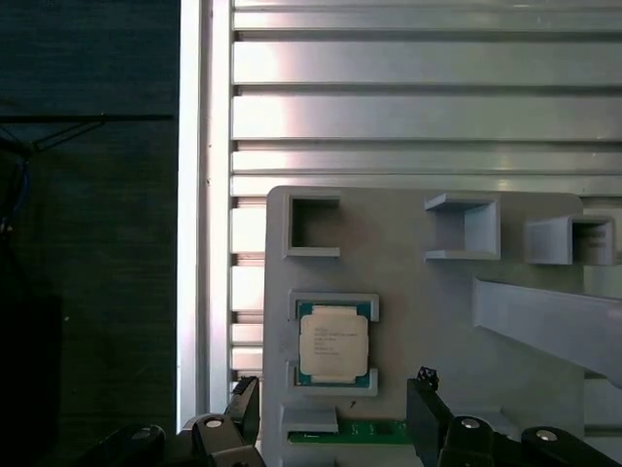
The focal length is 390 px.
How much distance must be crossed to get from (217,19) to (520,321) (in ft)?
0.914

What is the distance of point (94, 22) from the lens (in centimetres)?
114.1

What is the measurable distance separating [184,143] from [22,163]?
98.8 cm

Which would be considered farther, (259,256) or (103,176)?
(103,176)

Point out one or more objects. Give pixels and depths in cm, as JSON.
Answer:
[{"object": "cpu", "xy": [330, 342], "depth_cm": 24.3}, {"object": "tabletop", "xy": [418, 117], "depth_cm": 27.1}, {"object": "fixture", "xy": [437, 303], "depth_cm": 26.0}]

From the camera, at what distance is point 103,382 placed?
3.597 feet

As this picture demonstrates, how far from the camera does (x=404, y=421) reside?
0.834ft

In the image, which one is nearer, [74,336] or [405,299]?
[405,299]

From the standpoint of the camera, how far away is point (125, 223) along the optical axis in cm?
111.5

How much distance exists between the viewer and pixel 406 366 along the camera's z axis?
0.259 metres

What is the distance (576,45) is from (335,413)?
30.9 cm

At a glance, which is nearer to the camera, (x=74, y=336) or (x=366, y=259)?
(x=366, y=259)

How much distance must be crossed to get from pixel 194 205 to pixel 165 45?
3.549 feet

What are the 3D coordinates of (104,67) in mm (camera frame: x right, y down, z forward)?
(-612, -510, 1137)

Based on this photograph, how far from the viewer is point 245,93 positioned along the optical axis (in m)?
0.276

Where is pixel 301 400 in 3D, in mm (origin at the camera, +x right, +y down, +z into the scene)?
(-5, 107, 256)

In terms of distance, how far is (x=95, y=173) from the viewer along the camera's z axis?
1.122 meters

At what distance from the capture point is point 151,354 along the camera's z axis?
1.100 meters
